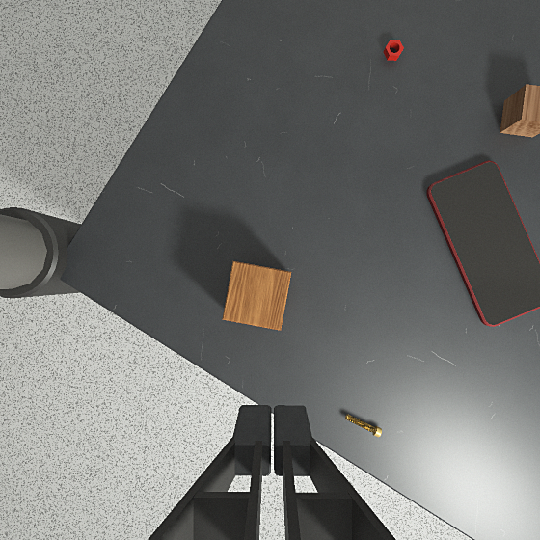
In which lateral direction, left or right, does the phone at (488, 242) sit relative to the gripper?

Right.

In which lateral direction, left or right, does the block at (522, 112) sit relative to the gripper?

Right.

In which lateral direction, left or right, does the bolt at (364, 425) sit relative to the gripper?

Right.

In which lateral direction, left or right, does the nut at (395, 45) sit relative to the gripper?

Right.

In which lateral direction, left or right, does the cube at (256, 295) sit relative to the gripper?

Left.

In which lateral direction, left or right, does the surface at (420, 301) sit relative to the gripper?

Right.

